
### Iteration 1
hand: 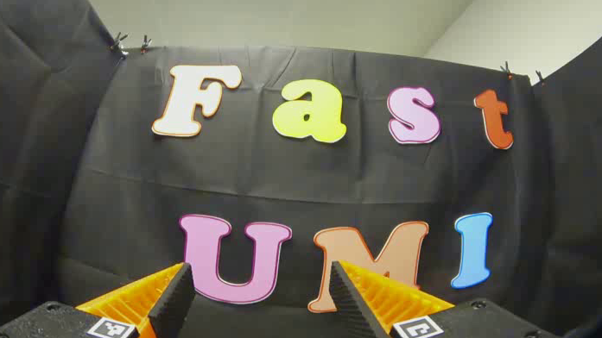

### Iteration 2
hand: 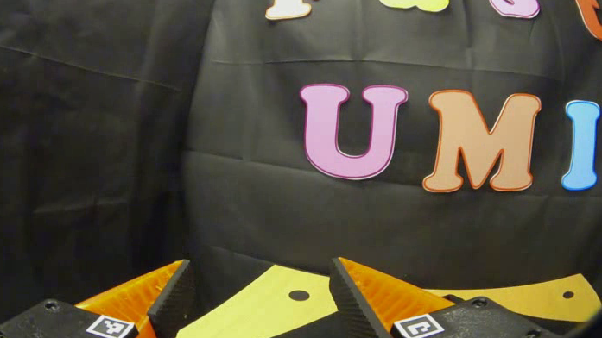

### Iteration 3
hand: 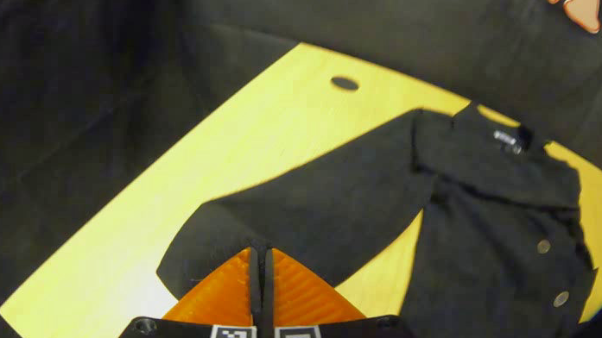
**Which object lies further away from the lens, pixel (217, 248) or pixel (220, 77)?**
Pixel (220, 77)

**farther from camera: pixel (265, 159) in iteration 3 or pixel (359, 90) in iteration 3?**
Pixel (359, 90) in iteration 3

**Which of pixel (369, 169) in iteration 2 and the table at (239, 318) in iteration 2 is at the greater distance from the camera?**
Pixel (369, 169) in iteration 2

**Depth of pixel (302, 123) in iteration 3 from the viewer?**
336 mm

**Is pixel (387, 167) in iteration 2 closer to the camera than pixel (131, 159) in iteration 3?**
No

